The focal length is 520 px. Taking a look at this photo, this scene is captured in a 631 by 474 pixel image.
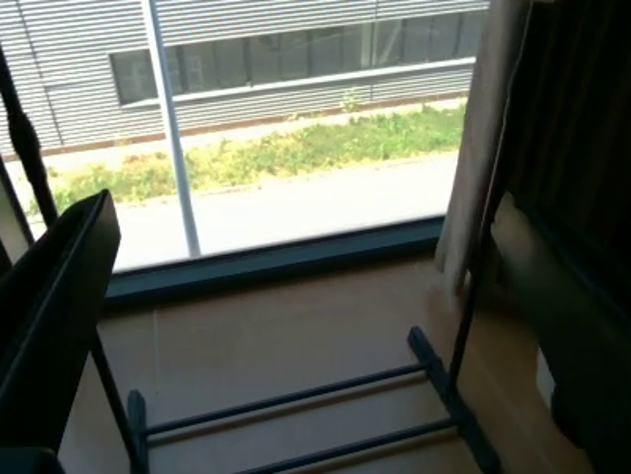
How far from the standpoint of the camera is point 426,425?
120.5cm

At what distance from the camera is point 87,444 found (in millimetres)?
1163

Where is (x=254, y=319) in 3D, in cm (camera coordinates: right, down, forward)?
(-17.8, 23.6, 147.2)

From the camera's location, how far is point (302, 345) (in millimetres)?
1406

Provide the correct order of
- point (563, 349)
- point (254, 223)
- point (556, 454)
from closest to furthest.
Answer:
point (563, 349), point (556, 454), point (254, 223)

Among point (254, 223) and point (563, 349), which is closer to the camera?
point (563, 349)

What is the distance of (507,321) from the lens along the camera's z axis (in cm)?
149.3

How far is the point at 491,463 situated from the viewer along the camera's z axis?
113.1cm

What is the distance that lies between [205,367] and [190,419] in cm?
16.5

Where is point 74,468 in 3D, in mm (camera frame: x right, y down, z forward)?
(-543, 522, 1122)

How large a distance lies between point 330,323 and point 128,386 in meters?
0.567

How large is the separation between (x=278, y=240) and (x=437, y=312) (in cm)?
55.5

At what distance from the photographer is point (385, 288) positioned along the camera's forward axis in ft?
5.201

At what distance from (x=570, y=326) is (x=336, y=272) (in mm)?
1468

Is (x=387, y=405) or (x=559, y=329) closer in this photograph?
(x=559, y=329)

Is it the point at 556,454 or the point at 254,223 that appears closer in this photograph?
the point at 556,454

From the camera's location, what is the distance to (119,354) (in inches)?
53.70

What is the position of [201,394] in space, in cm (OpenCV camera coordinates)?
(-28.9, 39.3, 127.6)

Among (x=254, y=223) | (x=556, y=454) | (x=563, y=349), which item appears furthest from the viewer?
(x=254, y=223)

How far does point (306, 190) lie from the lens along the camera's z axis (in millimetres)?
1684

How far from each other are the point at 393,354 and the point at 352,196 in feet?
1.912

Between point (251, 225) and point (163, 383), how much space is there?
0.601m

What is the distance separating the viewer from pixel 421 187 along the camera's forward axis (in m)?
1.802
